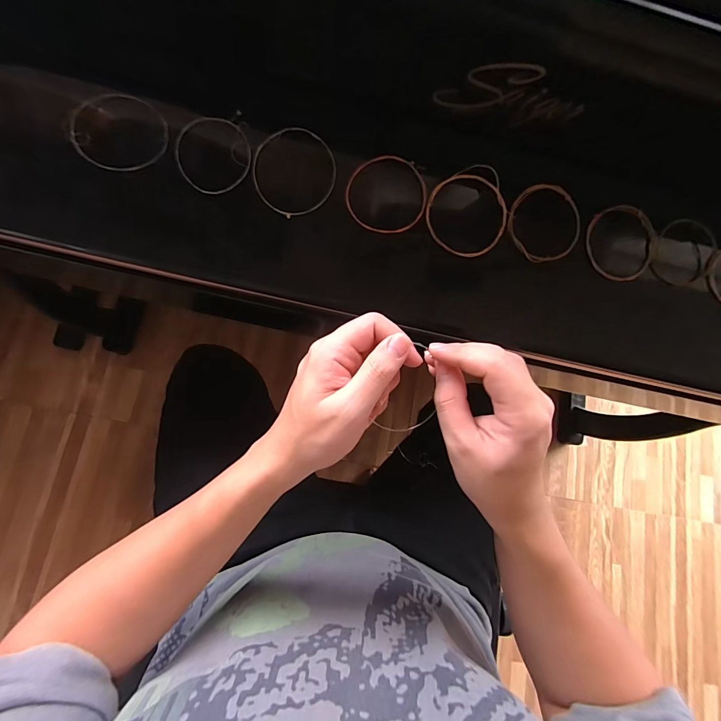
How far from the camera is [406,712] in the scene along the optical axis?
8.52 inches

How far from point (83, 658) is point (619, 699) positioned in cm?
37.5

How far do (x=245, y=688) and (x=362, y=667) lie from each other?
0.269 feet

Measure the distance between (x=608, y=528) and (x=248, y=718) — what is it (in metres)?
1.273

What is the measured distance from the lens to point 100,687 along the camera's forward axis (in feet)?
0.785

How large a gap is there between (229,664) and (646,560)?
4.470 ft

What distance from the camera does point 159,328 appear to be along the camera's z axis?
1.069 metres

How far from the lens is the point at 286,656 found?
0.789ft

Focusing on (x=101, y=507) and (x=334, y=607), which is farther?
(x=101, y=507)

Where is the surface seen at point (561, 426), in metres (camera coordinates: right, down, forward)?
(0.618, 0.202, 1.123)

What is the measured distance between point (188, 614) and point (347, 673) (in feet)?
0.783

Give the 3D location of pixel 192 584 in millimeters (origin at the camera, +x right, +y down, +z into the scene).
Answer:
(-123, 164, 267)

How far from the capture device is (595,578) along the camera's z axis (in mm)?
1085

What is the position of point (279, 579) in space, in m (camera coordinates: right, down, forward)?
(-0.074, 0.200, 0.334)

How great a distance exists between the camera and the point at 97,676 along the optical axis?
241 millimetres

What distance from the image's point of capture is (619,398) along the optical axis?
117.6 cm

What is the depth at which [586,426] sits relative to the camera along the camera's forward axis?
1.094 meters

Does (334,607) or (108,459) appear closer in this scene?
(334,607)

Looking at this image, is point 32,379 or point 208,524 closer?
point 208,524

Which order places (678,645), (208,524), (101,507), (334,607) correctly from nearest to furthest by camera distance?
(208,524) < (334,607) < (101,507) < (678,645)

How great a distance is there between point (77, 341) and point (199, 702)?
3.717 feet

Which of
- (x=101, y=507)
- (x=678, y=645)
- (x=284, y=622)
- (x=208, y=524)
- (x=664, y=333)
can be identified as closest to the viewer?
(x=208, y=524)

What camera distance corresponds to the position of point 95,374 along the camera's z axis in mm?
1036
